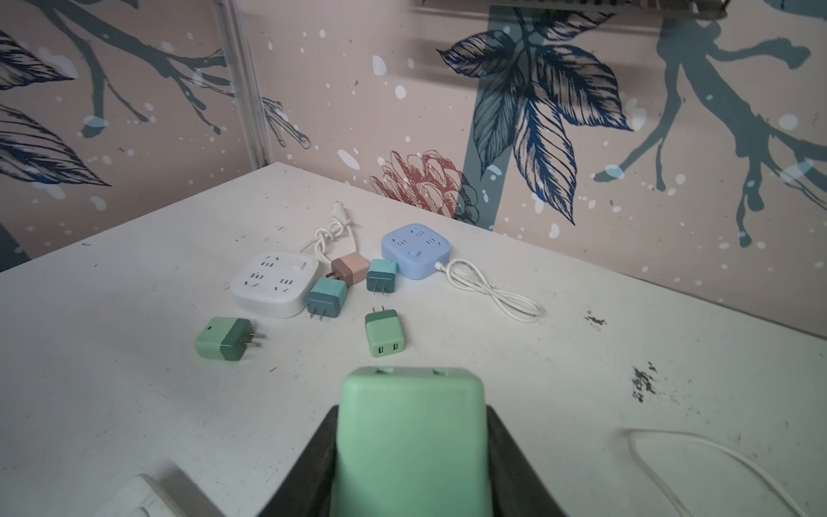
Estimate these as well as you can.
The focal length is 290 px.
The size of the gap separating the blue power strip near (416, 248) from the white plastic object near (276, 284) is 10.6 cm.
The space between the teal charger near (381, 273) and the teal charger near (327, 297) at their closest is 3.4 cm.
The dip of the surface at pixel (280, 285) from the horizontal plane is 0°.
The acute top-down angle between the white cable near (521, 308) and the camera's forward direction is 59°.
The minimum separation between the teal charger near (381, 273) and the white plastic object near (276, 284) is 6.8 cm.
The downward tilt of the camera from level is 38°.
